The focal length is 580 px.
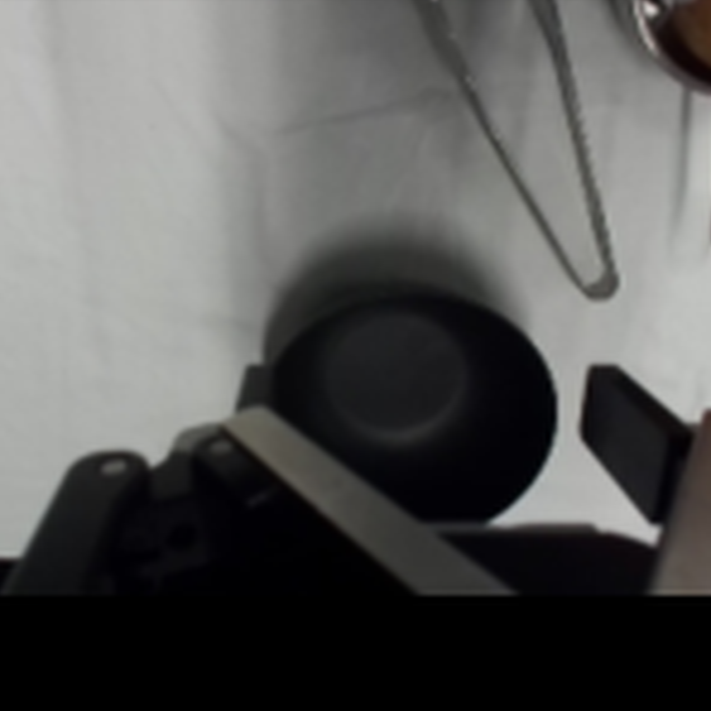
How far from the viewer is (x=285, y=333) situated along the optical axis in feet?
1.261

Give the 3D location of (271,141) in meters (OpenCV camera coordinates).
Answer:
(-0.049, -0.125, 0.326)

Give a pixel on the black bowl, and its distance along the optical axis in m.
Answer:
(410, 391), 0.401 m

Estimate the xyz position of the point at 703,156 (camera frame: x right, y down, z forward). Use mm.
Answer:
(200, -116, 340)

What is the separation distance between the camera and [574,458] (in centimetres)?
43.9

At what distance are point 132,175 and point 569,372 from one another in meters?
0.310

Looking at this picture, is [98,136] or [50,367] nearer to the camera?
[98,136]

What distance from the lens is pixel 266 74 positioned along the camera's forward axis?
0.309 m

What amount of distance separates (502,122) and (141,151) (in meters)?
0.210

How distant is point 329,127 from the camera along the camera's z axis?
323 millimetres

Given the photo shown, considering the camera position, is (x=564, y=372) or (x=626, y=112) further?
(x=564, y=372)

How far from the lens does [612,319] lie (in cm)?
38.7

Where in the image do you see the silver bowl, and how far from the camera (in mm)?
(660, 26), 266 mm

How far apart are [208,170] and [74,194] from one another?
85 mm

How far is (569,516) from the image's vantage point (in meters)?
0.464

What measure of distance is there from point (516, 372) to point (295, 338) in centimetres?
13.5

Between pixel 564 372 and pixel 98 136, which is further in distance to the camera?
pixel 564 372

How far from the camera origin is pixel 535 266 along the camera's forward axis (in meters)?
0.368

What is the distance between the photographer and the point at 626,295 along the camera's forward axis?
1.247 ft
